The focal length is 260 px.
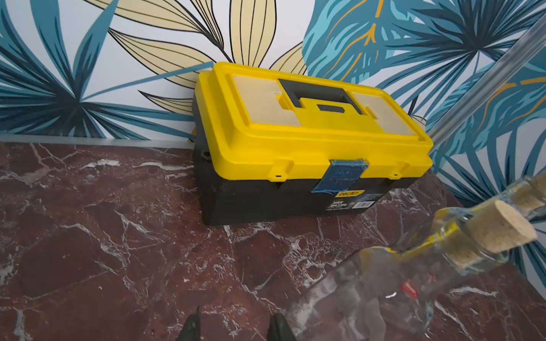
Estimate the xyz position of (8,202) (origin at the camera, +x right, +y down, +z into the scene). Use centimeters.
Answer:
(-34.4, 3.9, 28.6)

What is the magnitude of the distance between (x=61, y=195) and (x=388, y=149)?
0.464 metres

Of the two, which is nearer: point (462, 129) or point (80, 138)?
point (80, 138)

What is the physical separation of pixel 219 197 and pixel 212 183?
0.029m

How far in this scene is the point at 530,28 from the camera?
658mm

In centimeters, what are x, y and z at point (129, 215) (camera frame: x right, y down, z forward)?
(-20.8, 6.1, 34.5)

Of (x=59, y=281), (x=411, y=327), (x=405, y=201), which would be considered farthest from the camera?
(x=405, y=201)

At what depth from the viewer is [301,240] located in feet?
1.463

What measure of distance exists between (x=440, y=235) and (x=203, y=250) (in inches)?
11.17

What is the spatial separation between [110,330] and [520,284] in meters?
0.777

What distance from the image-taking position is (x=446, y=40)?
59.6 centimetres

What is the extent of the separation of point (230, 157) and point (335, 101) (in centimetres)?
23.6

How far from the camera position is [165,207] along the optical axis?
37.8 cm

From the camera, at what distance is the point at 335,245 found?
471 mm

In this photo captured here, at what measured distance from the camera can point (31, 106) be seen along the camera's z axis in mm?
350

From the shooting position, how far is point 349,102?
0.432m

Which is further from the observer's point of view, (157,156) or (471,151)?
(471,151)

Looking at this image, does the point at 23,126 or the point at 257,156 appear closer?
the point at 257,156

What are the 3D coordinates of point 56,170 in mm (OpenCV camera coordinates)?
(-321, 0, 339)

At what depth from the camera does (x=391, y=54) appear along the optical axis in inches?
22.29

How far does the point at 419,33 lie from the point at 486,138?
356mm

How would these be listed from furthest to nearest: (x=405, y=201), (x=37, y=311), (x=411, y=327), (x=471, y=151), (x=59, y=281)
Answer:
(x=471, y=151) → (x=405, y=201) → (x=59, y=281) → (x=37, y=311) → (x=411, y=327)

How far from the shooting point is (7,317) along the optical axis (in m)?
0.222
